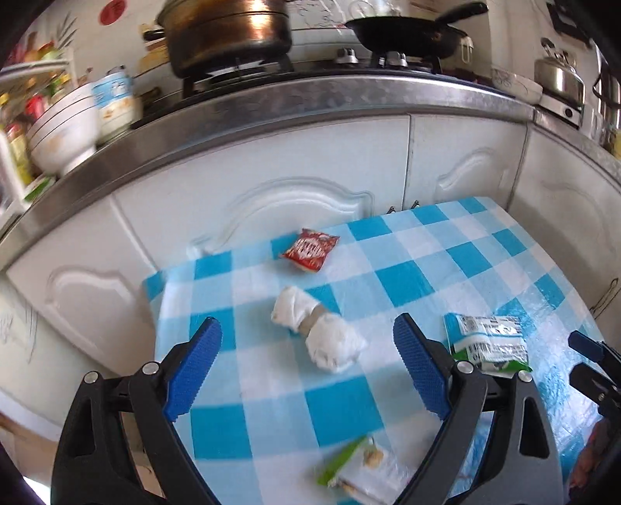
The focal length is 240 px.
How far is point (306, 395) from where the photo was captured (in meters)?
0.182

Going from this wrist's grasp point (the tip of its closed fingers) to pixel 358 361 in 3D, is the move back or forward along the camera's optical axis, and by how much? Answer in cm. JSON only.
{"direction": "forward", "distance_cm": 7.0}

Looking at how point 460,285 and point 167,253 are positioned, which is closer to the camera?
point 460,285

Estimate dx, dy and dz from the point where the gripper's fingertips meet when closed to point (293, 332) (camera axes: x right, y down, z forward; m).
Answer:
(-0.014, 0.044, 0.099)

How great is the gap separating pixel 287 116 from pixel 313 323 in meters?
0.197

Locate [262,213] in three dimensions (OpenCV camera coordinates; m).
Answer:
(-0.057, -0.052, 0.303)

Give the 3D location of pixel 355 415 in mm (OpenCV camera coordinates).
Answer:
(41, 137, 165)

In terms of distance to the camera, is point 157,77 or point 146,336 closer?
point 146,336

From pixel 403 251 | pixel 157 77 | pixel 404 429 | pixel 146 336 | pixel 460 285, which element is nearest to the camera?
pixel 404 429

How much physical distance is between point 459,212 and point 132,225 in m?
0.497

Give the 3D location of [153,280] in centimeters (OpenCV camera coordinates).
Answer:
(-23.1, 4.1, 30.2)

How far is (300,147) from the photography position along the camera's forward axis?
0.256 m

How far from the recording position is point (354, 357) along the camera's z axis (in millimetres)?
187

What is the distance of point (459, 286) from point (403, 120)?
0.736ft

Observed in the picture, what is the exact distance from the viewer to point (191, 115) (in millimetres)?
174

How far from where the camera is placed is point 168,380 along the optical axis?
63mm

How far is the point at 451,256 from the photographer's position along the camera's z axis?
0.910 feet

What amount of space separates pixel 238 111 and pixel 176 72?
11.62 inches

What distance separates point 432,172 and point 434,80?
160 millimetres

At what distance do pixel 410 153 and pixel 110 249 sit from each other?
0.457 m

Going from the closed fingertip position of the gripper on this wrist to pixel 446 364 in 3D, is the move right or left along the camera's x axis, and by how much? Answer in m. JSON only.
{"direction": "right", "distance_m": 0.055}

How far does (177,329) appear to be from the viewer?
0.239m

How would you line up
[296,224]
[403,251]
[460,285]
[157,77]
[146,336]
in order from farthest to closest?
[157,77] → [146,336] → [296,224] → [403,251] → [460,285]

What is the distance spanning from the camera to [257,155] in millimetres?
250

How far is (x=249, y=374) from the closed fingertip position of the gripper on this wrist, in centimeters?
11.8

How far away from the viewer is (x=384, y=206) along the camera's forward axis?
0.354 metres

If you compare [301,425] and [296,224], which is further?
[296,224]
